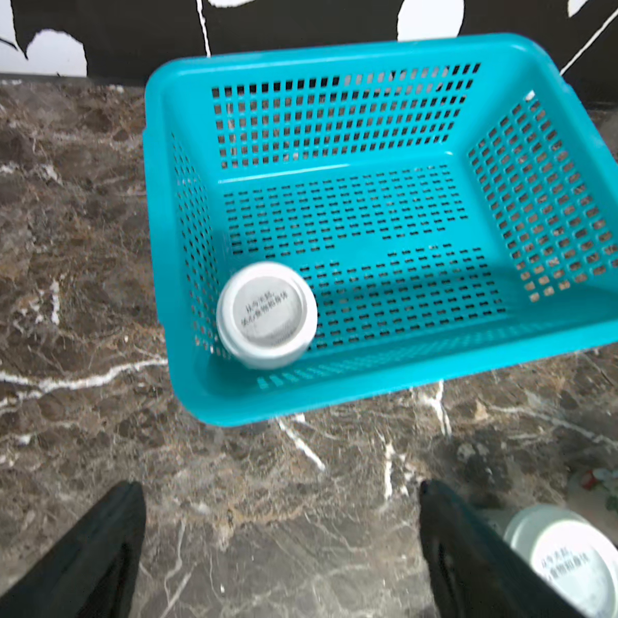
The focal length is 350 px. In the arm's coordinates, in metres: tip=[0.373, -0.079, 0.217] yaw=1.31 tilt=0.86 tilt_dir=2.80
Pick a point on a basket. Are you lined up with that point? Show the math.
Basket: pixel (427, 50)
Spot straight below the gripper: (260, 467)
Error right in the image: about 0.134 m
Error up in the image: about 0.307 m
Image right, in the arm's axes = (cos(yaw), sin(yaw)) = (cos(1.31), sin(1.31)) = (0.258, 0.966)
Image up, in the arm's axes = (-sin(yaw), cos(yaw)) = (-0.966, 0.258)
Move = error right * image right + error up * image up = 0.134 * (0.258, 0.966) + 0.307 * (-0.966, 0.258) = (-0.262, 0.209) m
Target = tip + move = (0.373, -0.079) + (-0.262, 0.209) = (0.111, 0.130) m
Length of the move = sqrt((-0.262)^2 + 0.209^2) = 0.335 m
Lined up (within 0.02 m)? 0.335 >= 0.02, so no
